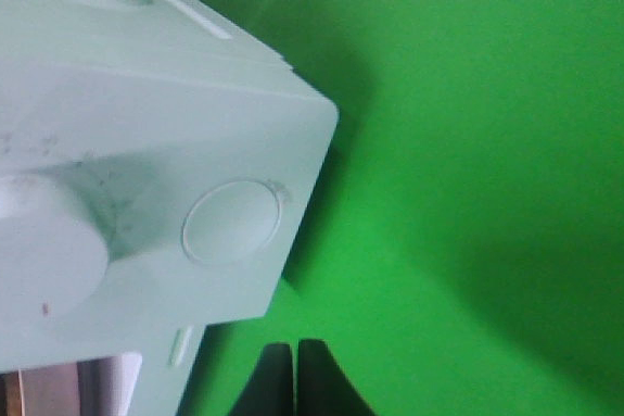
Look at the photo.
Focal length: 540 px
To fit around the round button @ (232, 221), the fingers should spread 3 centimeters.
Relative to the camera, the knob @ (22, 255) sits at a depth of 12 centimeters.
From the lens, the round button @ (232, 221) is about 17 centimeters away.
